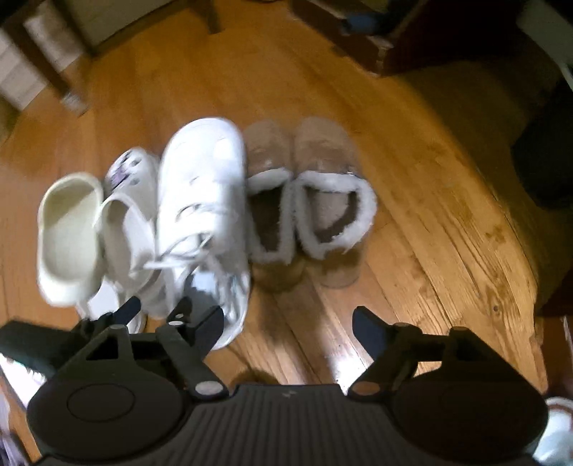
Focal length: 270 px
Q: At what distance from the camera does point [248, 181] appear? Answer in a sentence.
A: The distance from the camera to point [248, 181] is 29.2 centimeters.
Q: At what distance from the camera does the wooden floor located at [412, 229] appear? Answer in a sentence.
A: The distance from the camera to the wooden floor located at [412, 229] is 35.8 centimeters.
Q: At what distance from the camera does the cream slide sandal located at [68, 237] appear? Answer in a sentence.
A: The distance from the camera to the cream slide sandal located at [68, 237] is 25.3 centimeters.
Q: At what distance from the camera does the white sneaker located at [202, 201] appear? Answer in a sentence.
A: The distance from the camera to the white sneaker located at [202, 201] is 23.6 centimeters.
